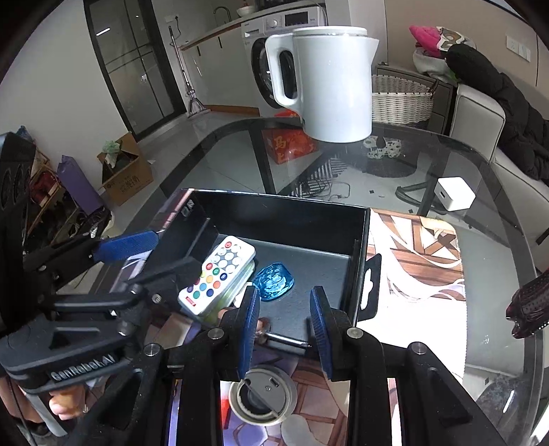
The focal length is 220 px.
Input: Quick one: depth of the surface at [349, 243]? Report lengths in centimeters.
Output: That's 19.6 centimeters.
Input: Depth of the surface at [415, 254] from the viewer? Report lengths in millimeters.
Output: I'd say 198 millimeters.
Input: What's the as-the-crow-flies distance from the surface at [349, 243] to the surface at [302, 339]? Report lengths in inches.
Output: The distance is about 3.9 inches.
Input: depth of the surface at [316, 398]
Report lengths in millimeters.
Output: 131 millimeters from the camera.
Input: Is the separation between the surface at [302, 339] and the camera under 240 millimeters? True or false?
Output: True.
